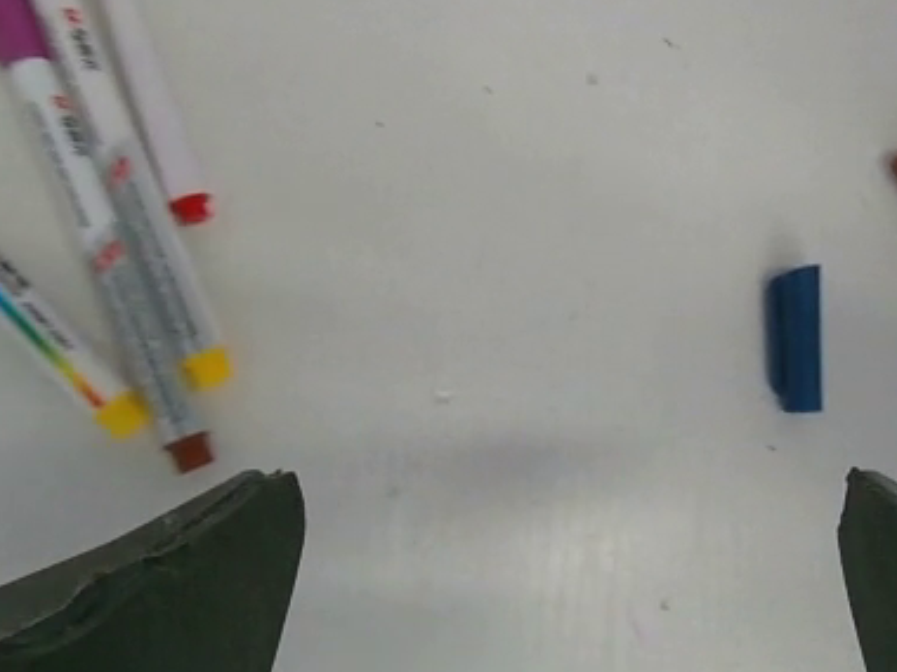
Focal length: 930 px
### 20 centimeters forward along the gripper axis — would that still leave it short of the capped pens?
no

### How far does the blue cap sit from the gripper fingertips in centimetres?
about 12.9 centimeters

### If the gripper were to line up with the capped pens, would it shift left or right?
left

